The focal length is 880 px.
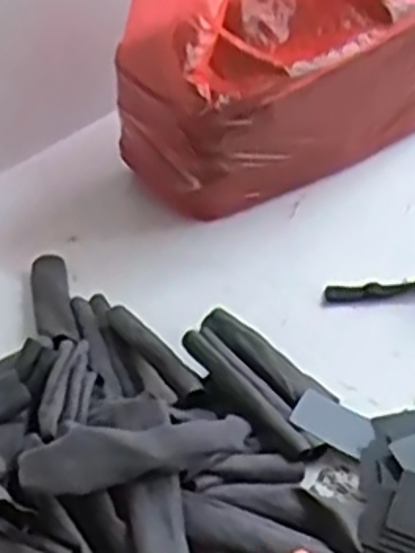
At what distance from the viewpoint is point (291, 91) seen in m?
0.865

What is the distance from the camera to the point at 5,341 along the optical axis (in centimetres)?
82.1

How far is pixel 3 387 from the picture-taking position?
669 mm

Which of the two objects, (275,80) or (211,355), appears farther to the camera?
(275,80)

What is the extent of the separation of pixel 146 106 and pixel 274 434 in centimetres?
40.6

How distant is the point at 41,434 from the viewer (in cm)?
62.0

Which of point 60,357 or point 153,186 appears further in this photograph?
point 153,186

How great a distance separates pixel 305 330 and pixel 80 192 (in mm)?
361

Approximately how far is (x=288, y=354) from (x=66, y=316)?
213mm

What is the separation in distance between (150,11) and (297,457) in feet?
1.496

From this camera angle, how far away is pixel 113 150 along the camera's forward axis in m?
1.017

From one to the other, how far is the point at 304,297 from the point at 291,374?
0.389 ft

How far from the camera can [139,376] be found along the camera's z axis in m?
0.758

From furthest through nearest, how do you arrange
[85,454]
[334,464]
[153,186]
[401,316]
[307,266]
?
[153,186] → [307,266] → [401,316] → [334,464] → [85,454]

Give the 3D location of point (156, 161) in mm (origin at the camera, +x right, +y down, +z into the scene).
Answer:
(-54, -122, 962)

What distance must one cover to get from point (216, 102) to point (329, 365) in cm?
27.5

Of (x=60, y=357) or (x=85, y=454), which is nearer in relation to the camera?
(x=85, y=454)

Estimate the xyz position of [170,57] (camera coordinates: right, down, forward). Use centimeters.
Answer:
(-3.4, -20.3, 84.9)

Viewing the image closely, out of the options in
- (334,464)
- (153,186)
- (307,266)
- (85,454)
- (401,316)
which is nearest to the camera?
(85,454)

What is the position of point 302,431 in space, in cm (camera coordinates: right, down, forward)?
(7.2, 11.8, 66.1)

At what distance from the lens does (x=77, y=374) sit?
2.240 ft

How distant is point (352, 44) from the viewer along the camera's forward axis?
2.903ft

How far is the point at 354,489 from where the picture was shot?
2.091 feet
